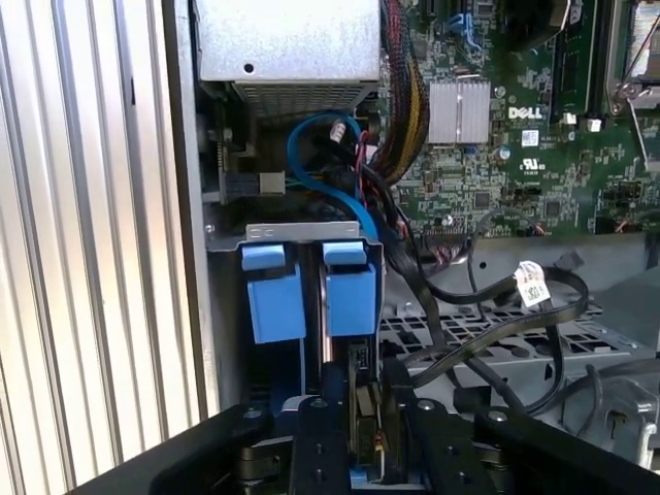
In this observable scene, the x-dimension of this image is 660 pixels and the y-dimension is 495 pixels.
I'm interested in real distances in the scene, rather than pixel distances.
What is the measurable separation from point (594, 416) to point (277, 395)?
170 mm

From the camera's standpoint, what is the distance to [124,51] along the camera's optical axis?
286 mm

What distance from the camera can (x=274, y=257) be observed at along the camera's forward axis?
156mm

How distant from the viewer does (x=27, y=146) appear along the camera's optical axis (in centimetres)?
28.9

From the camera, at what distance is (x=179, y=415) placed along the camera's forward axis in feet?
1.108

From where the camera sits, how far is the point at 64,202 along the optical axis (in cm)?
29.9

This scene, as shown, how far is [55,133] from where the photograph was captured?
29.0 centimetres

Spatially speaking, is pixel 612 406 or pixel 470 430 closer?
pixel 470 430

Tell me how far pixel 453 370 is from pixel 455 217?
0.118 metres

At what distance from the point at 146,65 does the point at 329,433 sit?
0.963ft

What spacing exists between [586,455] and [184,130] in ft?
0.464

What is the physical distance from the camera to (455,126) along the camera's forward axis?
0.930ft

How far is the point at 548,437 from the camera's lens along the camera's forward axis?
0.296ft

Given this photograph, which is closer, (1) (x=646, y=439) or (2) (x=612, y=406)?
(1) (x=646, y=439)

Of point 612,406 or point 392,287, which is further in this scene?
point 392,287

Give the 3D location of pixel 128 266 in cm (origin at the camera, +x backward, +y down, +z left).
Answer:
(-31.2, 1.1, 15.6)

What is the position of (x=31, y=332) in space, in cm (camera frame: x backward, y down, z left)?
(-31.2, 6.2, 23.2)

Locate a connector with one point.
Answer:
(367, 418)
